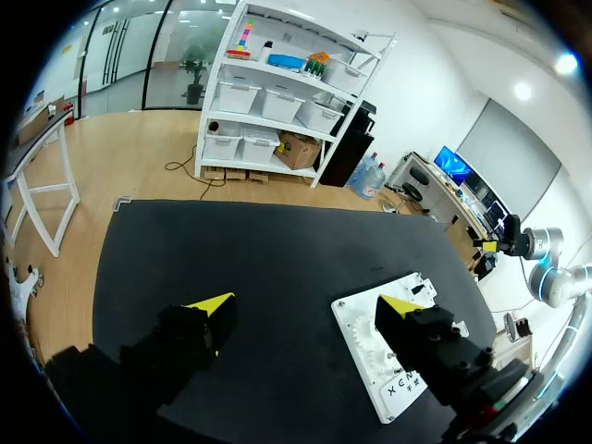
Query: Which has the larger distance to the camera, the spot at (240, 341) or the board at (365, 339)?
Result: The board at (365, 339).
Query: How much distance separates the camera from the spot at (170, 173) in cm? Round it. Spell it out.
Result: One hundred twenty-two centimetres.
Query: depth from camera for the spot at (303, 152)
Answer in cm. Round it. Spell it out.
Result: One hundred fifty-seven centimetres.
Query: Which has the lower depth value, the spot at (196, 121) or the spot at (326, 289)?
Result: The spot at (326, 289).
Query: What depth would a depth sensor at the camera report for the spot at (398, 186) in cm? Round it. Spell it out.
Result: Two hundred eighty-four centimetres.
Query: Please estimate how far the spot at (467, 279) lies from the board at (365, 339). Answer in cm. Round it. Spell it out.
Result: Seventy centimetres.
Query: Is the spot at (467, 279) less than 30 centimetres from the camera? Answer yes or no.
Result: No.
Query: What is the true 3D distance from the spot at (170, 173) to the spot at (398, 186) in cm? Round it. Spell it out.
Result: Three hundred three centimetres.
